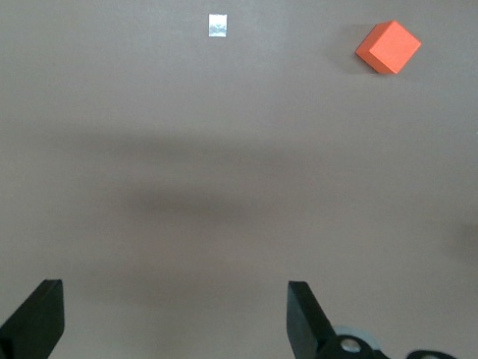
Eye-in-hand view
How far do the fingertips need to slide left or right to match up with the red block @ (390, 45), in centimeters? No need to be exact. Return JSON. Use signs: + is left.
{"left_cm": -25}
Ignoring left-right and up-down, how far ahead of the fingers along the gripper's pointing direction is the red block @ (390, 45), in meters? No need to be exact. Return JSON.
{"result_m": 0.33}
